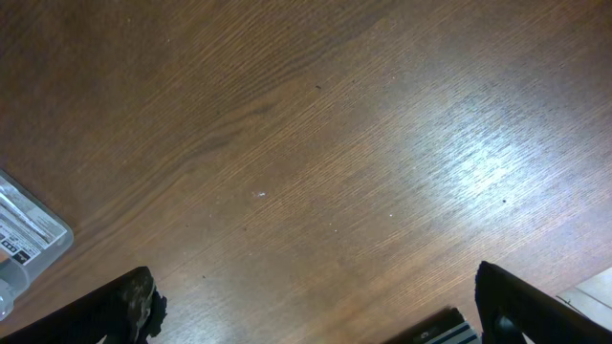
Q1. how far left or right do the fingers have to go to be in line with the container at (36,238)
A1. Left 24.2 centimetres.

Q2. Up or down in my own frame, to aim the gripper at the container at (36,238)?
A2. Down.

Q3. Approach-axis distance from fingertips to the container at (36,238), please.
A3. 15.4 centimetres.

